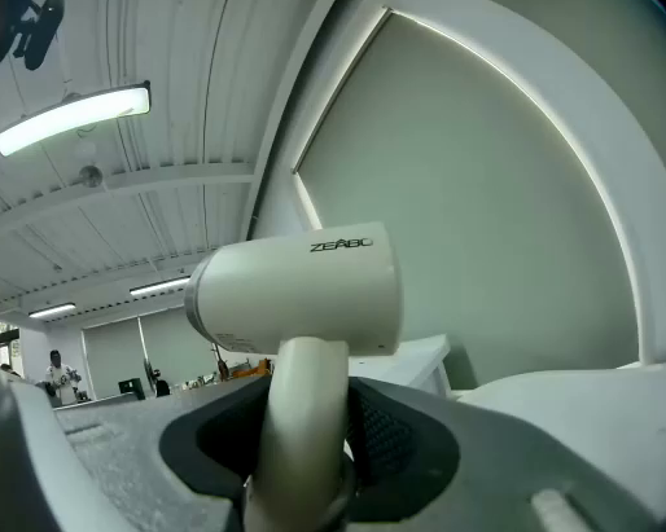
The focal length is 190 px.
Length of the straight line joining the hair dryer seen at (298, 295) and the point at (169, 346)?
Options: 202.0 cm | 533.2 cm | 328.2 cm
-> 533.2 cm
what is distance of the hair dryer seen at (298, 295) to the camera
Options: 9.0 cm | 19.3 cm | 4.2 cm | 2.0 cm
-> 9.0 cm
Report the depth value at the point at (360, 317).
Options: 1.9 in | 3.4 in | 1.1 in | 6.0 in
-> 3.4 in
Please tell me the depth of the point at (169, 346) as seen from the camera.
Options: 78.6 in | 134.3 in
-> 134.3 in
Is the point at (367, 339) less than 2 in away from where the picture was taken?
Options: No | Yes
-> No
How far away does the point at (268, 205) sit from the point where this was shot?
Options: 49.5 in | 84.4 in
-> 84.4 in
